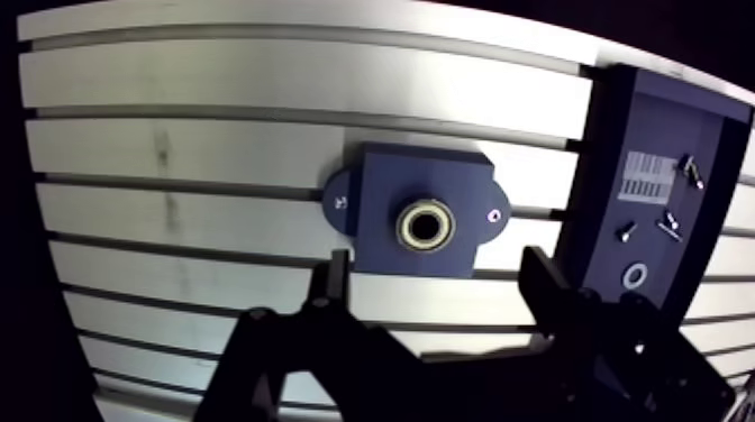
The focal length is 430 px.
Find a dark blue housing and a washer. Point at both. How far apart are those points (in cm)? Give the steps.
Dark blue housing: at (383, 185), depth: about 23.9 cm
Washer: at (636, 274), depth: about 28.9 cm
Difference across the image: about 21.5 cm
Depth difference = 28.9 - 23.9 = 5.0 cm
Straight-line distance = sqrt(difference across the image^2 + depth difference^2) = sqrt(21.5^2 + 5.0^2) = 22.1 cm
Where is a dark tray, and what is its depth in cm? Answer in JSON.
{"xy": [596, 168], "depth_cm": 25.1}
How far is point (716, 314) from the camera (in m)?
0.322
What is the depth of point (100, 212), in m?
0.274
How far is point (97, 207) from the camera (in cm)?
27.2
